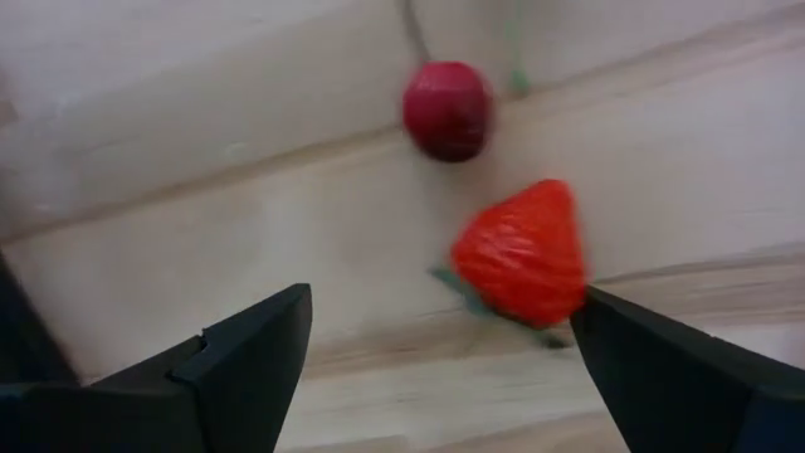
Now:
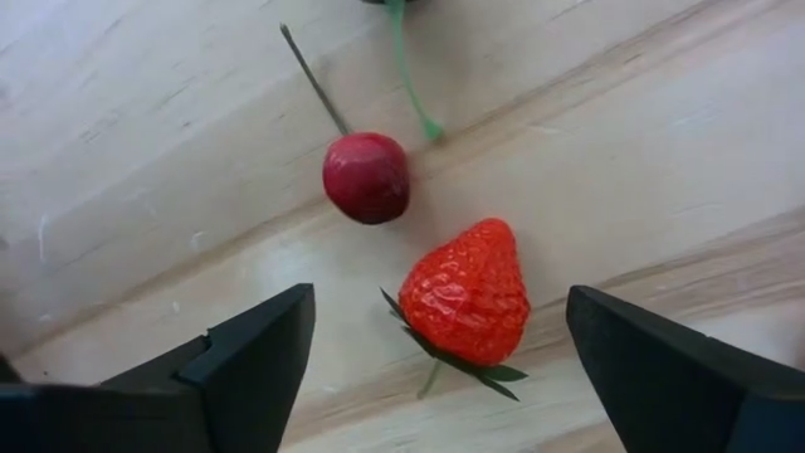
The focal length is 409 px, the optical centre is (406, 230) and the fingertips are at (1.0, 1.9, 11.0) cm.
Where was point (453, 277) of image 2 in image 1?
[521, 230]
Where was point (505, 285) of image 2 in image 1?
[567, 244]
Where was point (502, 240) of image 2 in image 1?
[567, 203]
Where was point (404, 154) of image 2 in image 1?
[491, 94]
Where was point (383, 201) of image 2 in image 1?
[464, 138]
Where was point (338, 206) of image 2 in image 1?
[412, 136]
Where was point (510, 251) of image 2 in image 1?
[574, 213]
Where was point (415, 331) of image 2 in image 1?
[468, 280]
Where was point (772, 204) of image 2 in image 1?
out of view
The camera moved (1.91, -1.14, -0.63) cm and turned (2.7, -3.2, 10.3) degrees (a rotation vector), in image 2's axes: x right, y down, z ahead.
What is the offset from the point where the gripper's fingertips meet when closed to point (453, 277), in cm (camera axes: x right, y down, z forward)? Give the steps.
In image 1: (521, 230)
Lens distortion: small
With the camera's turn undone = (521, 230) rotated by (-2.7, 3.2, -10.3) degrees = (546, 226)
Shift in x = 546 - 453 = 93 px
Pixels from centre = 546 - 406 = 140 px
Depth = (focal length * move right - pixels from centre * move ahead) / shift = (409 * 1.91 - 140 * (-0.63)) / 93 = (781.19 - (-88.2)) / 93 = 869.39 / 93 = 9.3 cm
Right of the camera = (x - centre x) * depth / focal length = (453 - 406) * 9.3 / 409 = 1.1 cm
Down from the camera = (y - centre y) * depth / focal length = (277 - 230) * 9.3 / 409 = 1.1 cm
Offset = (right, down, depth) - fingertips = (1.1, 1.1, 9.3) - (1.0, 1.9, 11.0) = (0.1, -0.8, -1.7) cm
Between the fingers? maybe
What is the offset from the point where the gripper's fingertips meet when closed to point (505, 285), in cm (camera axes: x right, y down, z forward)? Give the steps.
In image 1: (567, 244)
Lens distortion: small
With the camera's turn undone = (567, 244) rotated by (-2.7, 3.2, -10.3) degrees = (596, 232)
Shift in x = 596 - 505 = 91 px
Pixels from centre = 596 - 406 = 190 px
Depth = (focal length * move right - pixels from centre * move ahead) / shift = (409 * 1.91 - 190 * (-0.63)) / 91 = (781.19 - (-119.7)) / 91 = 900.89 / 91 = 9.9 cm
Right of the camera = (x - centre x) * depth / focal length = (505 - 406) * 9.9 / 409 = 2.4 cm
Down from the camera = (y - centre y) * depth / focal length = (285 - 230) * 9.9 / 409 = 1.3 cm
Offset = (right, down, depth) - fingertips = (2.4, 1.3, 9.9) - (1.0, 1.9, 11.0) = (1.4, -0.6, -1.1) cm
Between the fingers? yes
